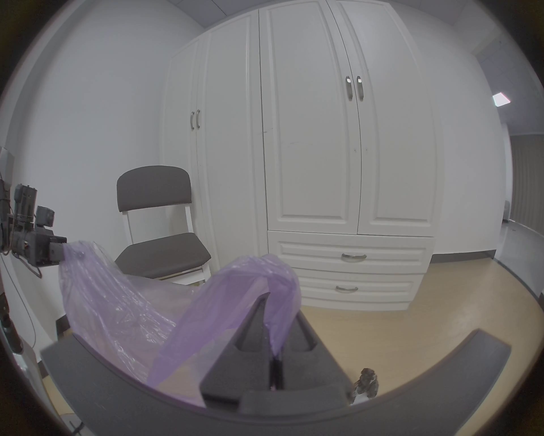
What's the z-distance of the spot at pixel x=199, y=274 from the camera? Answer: 469 mm
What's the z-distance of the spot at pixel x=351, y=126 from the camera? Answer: 470 mm
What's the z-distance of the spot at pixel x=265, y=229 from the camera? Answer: 696 mm
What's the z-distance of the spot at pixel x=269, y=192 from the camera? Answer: 644 mm
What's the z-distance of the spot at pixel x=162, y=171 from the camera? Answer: 617 mm
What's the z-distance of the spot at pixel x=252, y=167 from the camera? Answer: 640 mm
